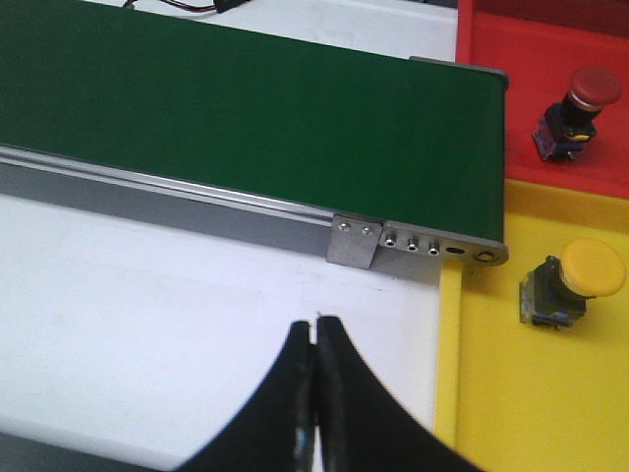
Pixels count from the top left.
[request] Could you tell me the side and height adjustment to line the gripper up with the red button located at (595, 84)?
[reply] 8.2 in to the right; 1.6 in up.
[request] Please tell me how far I should go up or down in the gripper frame to center on the yellow tray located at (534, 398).
[reply] 6.0 in down.
[request] how far do I still have to push forward to be even with the yellow tray
[reply] 6.7 in.
[request] How far should the end effector advance along its axis to be level with the red button located at (595, 84)?
[reply] 11.3 in.
[request] How far into the scene is the yellow button located at (593, 267), counting from the camera?
[reply] 11.6 in.
